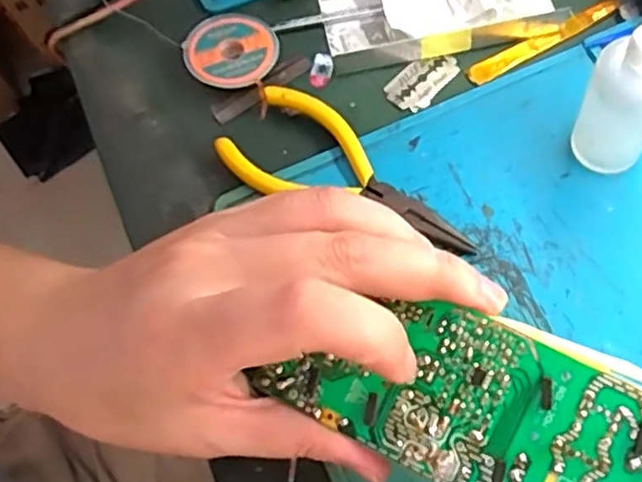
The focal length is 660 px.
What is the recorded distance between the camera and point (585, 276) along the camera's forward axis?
0.933 ft

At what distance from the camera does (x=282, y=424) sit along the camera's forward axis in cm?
22.4

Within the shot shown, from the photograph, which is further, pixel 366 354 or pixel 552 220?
pixel 552 220

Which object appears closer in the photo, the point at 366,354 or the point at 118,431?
the point at 366,354

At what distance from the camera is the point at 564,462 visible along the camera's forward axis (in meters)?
0.194

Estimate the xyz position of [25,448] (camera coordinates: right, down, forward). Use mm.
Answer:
(-183, 132, 459)

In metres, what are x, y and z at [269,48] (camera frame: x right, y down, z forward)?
(-0.024, -0.098, 0.351)

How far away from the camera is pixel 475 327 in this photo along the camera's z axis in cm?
20.8

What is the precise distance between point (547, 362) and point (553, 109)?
0.169 metres

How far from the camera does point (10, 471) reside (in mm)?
455

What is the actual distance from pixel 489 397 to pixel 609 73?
147 millimetres

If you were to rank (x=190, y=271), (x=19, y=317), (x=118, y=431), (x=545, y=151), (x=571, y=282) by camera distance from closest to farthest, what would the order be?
(x=190, y=271), (x=118, y=431), (x=19, y=317), (x=571, y=282), (x=545, y=151)

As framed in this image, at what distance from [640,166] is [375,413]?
7.41 inches

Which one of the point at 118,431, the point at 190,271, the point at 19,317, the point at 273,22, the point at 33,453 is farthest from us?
the point at 33,453

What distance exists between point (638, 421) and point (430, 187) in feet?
0.515

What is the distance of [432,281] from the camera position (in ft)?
0.666

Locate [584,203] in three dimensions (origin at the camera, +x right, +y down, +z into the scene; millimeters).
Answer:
(126, -18, 300)

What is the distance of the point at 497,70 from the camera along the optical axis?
0.339 meters

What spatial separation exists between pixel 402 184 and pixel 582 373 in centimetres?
14.8

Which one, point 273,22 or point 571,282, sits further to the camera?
point 273,22

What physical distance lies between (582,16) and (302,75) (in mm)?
154

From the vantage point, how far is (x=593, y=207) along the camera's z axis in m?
0.298

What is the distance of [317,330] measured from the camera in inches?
6.96
